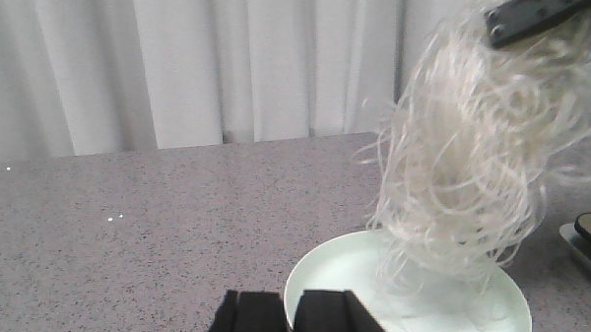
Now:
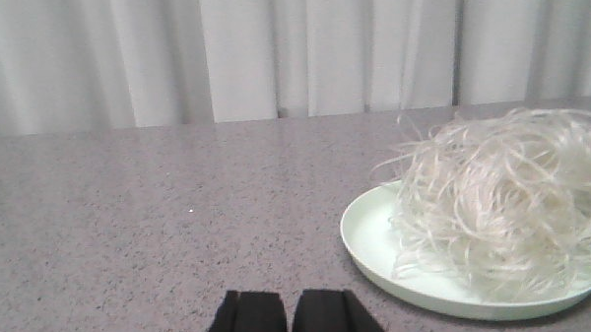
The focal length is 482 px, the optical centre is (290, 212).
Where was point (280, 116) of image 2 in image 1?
[225, 141]
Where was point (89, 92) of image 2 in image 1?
[22, 116]
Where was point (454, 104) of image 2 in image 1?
hidden
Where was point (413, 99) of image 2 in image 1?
[356, 122]
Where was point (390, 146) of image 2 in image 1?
[335, 180]
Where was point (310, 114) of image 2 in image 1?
[256, 139]
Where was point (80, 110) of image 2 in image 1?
[13, 136]
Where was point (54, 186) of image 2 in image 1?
out of view
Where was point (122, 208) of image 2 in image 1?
[65, 265]
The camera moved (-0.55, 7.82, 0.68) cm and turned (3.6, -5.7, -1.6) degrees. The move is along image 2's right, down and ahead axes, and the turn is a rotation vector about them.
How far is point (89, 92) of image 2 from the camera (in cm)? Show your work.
Match in image 1: (22, 116)
Lens distortion: small
Corrected for the turn = (22, 116) rotated by (-3.6, 5.7, 1.6) degrees = (86, 145)
Shift in y = 145 - 92 = 53 px
Pixels from centre = 145 - 212 = -67 px
Depth = (focal length × move down - pixels from centre × move ahead) / shift = (482 × 7.82 - (-67) × 0.68) / 53 = (3769.24 - (-45.56)) / 53 = 3814.8 / 53 = 72.0 cm
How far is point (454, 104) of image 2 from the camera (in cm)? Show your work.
Match in image 1: hidden, so can't triangulate
Depth ≈ 72.3 cm
